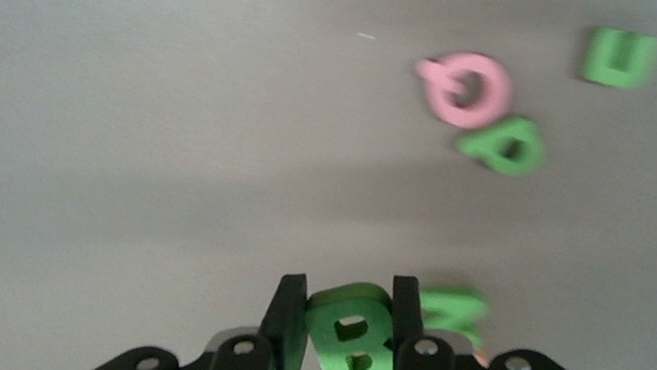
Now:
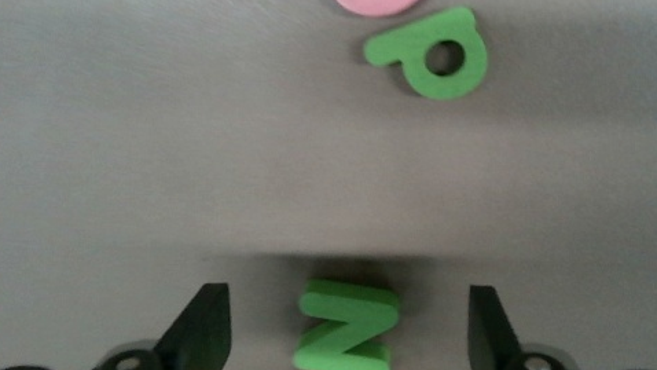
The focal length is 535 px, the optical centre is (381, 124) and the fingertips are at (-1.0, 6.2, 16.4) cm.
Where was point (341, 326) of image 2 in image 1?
[448, 316]
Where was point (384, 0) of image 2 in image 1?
[472, 116]
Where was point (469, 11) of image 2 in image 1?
[528, 122]
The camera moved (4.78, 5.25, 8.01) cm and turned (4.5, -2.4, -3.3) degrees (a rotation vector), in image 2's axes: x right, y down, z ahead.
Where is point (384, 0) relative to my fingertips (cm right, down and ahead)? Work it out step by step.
Same point in image 1: (472, 116)
Lens distortion: small
Without the rotation = (472, 116) rotated by (-4.5, 2.4, 3.3) degrees = (495, 164)
Parallax in y = 164 - 0 = 164 px
Pixels from centre = 164 - 124 = 40 px
Depth = (focal length * move down - pixels from centre * move ahead) / parallax = (535 * 5.25 - 40 * 8.01) / 164 = (2808.75 - 320.4) / 164 = 2488.35 / 164 = 15.2 cm
Right of the camera = (x - centre x) * depth / focal length = (384 - 381) * 15.2 / 535 = 0.1 cm
Down from the camera = (y - centre y) * depth / focal length = (0 - 124) * 15.2 / 535 = -3.5 cm
From the fingertips = (right, down, depth) - fingertips = (0.1, -3.5, 15.2) - (-1.0, 6.2, 16.4) = (1.1, -9.7, -1.2) cm
Would the fingertips close on that exact spot? no
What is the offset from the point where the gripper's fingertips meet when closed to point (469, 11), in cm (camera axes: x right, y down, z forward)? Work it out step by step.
Same point in image 1: (528, 122)
Lens distortion: small
Without the rotation = (528, 122) rotated by (-4.5, 2.4, 3.3) degrees = (552, 174)
Parallax in y = 174 - 11 = 163 px
Pixels from centre = 174 - 124 = 50 px
Depth = (focal length * move down - pixels from centre * move ahead) / parallax = (535 * 5.25 - 50 * 8.01) / 163 = (2808.75 - 400.5) / 163 = 2408.25 / 163 = 14.8 cm
Right of the camera = (x - centre x) * depth / focal length = (469 - 381) * 14.8 / 535 = 2.4 cm
Down from the camera = (y - centre y) * depth / focal length = (11 - 124) * 14.8 / 535 = -3.1 cm
From the fingertips = (right, down, depth) - fingertips = (2.4, -3.1, 14.8) - (-1.0, 6.2, 16.4) = (3.4, -9.3, -1.6) cm
Would the fingertips close on that exact spot? no
